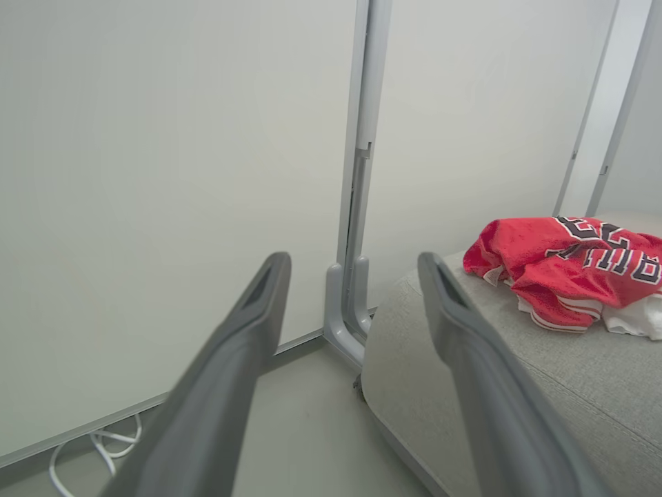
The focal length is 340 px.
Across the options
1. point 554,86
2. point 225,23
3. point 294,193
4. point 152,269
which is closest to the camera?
point 225,23

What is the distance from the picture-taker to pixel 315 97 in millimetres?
578

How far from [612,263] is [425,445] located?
327 mm

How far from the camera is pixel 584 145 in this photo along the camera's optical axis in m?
1.095

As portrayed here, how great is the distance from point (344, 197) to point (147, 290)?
0.383 metres

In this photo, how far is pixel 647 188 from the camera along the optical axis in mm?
948

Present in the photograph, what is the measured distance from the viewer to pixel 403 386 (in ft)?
1.547

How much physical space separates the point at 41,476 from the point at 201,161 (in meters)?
0.555

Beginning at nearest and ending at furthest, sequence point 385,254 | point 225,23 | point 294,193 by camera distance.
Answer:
point 225,23
point 294,193
point 385,254

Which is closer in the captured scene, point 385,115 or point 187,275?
point 187,275

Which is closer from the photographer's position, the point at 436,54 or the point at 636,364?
the point at 636,364

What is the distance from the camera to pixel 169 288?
1.834ft

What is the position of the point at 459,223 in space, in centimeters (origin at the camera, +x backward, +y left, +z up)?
(-97.0, -38.3, 7.2)

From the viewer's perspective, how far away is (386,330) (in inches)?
19.91

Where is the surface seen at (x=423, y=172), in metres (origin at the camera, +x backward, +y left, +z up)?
(-0.802, -0.227, 0.185)

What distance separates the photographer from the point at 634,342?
0.327 m

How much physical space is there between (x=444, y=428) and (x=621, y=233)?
321 mm

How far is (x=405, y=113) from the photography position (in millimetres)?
700

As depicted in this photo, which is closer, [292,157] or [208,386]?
[208,386]

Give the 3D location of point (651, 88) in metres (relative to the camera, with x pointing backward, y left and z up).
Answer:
(-0.892, -0.976, 0.489)

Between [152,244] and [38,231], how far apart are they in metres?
0.129

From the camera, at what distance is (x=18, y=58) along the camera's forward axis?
36.8 centimetres

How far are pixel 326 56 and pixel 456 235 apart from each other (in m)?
0.635
